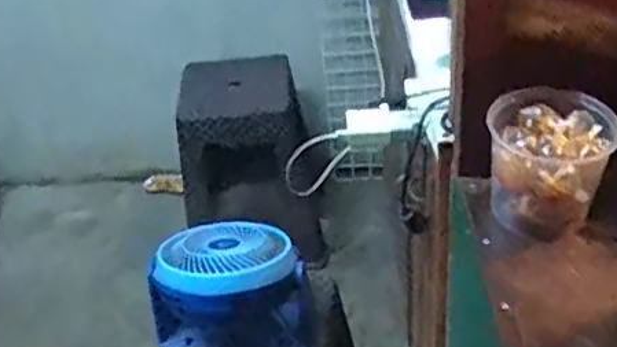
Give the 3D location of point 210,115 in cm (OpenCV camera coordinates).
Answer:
(-23.7, -14.0, 191.4)

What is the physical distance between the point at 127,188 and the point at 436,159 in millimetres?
1749

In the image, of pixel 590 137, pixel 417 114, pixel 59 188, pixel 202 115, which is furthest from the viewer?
pixel 59 188

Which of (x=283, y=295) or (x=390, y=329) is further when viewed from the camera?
(x=390, y=329)

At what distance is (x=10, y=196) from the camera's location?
247.5 cm

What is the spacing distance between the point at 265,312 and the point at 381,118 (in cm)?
34.1

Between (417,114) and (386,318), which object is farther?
(386,318)

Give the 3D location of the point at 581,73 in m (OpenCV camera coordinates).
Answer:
(0.262, -0.096, 0.748)

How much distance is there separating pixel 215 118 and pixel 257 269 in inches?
32.97

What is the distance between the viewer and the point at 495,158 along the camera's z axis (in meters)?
0.74

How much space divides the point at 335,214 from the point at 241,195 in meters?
0.26

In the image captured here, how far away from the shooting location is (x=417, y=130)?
3.596 feet

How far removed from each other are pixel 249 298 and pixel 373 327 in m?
0.95

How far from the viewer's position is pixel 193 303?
1201 mm

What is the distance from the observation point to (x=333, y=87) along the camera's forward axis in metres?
2.07

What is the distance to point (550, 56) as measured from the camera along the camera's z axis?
29.16 inches

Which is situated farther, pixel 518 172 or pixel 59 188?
pixel 59 188

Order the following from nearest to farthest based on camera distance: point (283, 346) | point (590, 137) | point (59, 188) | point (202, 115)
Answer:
point (590, 137)
point (283, 346)
point (202, 115)
point (59, 188)

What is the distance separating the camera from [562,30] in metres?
0.73

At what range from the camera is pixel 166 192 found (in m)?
2.43

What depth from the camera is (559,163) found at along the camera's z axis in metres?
0.69

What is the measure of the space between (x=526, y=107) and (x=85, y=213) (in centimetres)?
207.1

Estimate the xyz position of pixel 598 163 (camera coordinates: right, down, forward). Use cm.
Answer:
(25.7, -0.9, 69.1)
